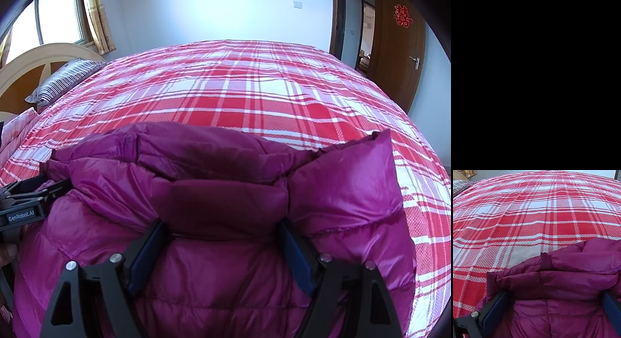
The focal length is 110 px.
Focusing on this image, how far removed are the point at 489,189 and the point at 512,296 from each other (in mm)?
552

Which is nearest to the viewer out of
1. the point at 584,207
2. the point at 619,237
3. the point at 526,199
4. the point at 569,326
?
the point at 569,326

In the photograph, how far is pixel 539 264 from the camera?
0.095 meters

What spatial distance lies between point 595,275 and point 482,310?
0.319 ft

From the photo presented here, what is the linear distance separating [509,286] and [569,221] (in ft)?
0.517

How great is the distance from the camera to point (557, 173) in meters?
0.678

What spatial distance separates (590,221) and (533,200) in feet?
0.545

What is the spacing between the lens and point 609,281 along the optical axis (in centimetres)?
7.8

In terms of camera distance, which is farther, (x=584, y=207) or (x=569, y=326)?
(x=584, y=207)

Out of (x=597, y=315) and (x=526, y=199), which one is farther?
(x=526, y=199)

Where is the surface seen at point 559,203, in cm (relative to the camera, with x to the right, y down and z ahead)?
(5.1, -12.7, 24.9)

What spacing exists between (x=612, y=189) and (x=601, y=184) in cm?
8.9

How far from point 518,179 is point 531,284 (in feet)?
2.091

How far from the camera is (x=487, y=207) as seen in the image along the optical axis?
0.917ft

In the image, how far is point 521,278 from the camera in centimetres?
9.4

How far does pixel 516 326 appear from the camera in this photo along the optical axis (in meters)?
0.083

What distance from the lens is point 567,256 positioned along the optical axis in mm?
93

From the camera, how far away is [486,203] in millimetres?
306

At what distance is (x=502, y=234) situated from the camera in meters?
0.192

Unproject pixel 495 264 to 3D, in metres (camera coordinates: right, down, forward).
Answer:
(-0.058, 0.014, 0.145)

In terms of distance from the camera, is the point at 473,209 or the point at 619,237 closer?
the point at 619,237

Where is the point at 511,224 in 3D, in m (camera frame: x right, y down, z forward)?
(-0.051, -0.058, 0.210)

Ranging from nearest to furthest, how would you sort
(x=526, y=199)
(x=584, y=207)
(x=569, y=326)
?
1. (x=569, y=326)
2. (x=584, y=207)
3. (x=526, y=199)
